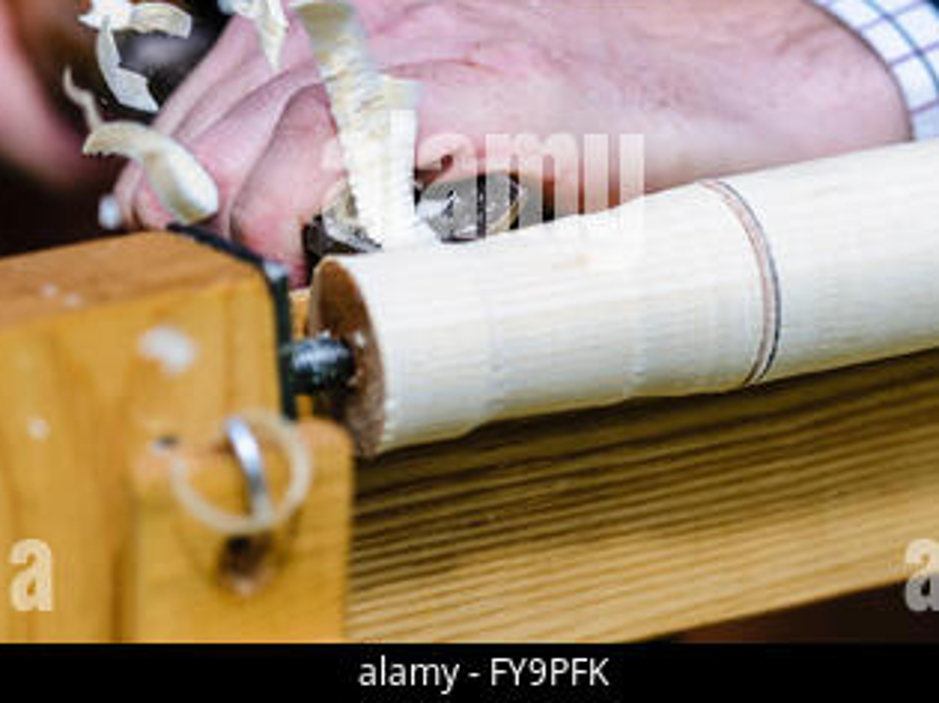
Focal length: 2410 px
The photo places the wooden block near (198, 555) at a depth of 43.1 centimetres.
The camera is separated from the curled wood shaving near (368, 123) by 53.2 centimetres.
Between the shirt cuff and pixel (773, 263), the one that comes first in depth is pixel (773, 263).
